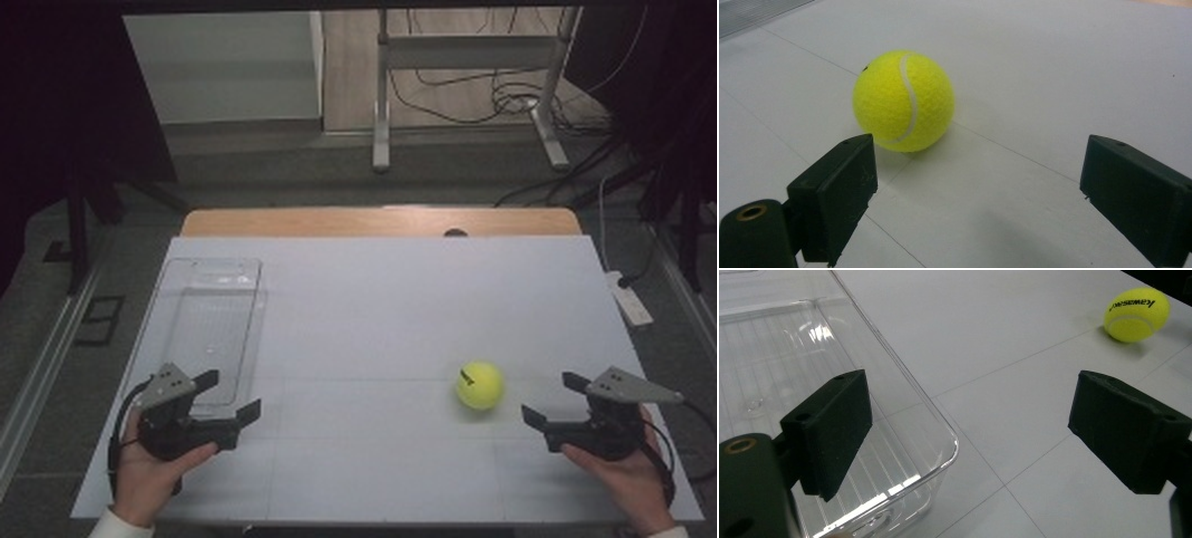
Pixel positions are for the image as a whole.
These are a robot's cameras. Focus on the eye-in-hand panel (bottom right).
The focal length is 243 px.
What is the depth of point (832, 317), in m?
0.252
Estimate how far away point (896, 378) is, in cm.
21.1
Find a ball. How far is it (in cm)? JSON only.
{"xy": [1138, 314], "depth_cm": 28.8}
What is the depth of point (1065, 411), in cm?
22.7
